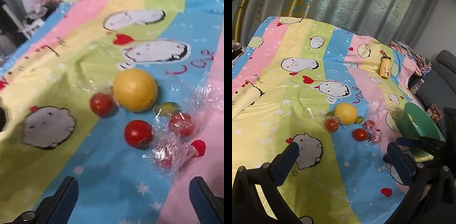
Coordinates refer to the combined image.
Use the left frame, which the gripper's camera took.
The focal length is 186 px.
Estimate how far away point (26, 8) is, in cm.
86.9
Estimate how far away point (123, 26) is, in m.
0.401
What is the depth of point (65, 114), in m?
0.256
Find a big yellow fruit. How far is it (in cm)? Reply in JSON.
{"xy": [135, 90], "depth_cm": 21.2}
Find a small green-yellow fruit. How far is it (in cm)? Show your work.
Pixel: (166, 107)
Edge pixels: (156, 114), (177, 104)
Span in the image = sqrt((177 - 156)^2 + (114 - 104)^2) = 23 px
True span: about 2.9 cm
Distance from the camera = focal length * true span / span in the image = 186 * 2.9 / 23 = 23.5 cm
